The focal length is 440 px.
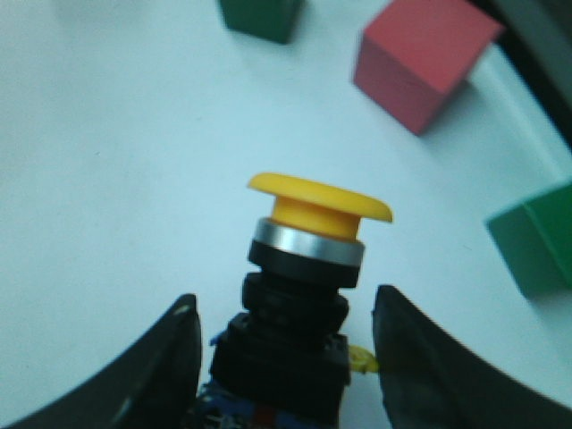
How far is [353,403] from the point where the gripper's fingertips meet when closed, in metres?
0.164

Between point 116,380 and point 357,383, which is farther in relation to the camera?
point 357,383

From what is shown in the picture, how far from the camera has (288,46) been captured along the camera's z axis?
12.35 inches

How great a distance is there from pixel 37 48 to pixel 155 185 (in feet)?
0.440

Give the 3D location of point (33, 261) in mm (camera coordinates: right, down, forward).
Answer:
(-153, 35, 273)

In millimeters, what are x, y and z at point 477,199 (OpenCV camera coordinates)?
(125, -3, 285)

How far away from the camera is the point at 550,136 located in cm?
29.3

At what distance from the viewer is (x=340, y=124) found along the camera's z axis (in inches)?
11.76

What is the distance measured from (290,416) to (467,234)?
0.218 metres

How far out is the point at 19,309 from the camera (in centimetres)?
26.5

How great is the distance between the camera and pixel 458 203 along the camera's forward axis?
0.935ft

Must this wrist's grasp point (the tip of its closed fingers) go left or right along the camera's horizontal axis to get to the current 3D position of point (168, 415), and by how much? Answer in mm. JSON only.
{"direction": "left", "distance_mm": 24}

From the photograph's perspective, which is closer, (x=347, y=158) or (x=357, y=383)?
(x=357, y=383)

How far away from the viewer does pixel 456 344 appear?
8.4cm

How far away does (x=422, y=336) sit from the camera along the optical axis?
87 mm

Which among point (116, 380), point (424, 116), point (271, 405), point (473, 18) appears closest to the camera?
point (116, 380)

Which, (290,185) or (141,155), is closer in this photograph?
(290,185)

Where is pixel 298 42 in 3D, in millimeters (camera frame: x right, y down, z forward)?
(11, -115, 315)

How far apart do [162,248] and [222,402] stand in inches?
7.44

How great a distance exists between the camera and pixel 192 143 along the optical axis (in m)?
0.295

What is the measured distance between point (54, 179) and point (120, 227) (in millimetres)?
55

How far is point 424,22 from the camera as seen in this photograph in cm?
25.1

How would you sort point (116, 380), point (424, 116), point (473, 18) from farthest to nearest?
point (424, 116), point (473, 18), point (116, 380)

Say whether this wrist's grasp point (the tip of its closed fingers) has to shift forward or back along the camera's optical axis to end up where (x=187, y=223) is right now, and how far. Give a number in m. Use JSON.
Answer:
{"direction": "forward", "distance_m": 0.164}

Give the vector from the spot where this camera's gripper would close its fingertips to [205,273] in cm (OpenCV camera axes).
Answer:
(-5.1, 1.1, 15.6)

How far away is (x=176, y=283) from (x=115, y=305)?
3.8cm

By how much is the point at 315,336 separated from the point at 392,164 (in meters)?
0.207
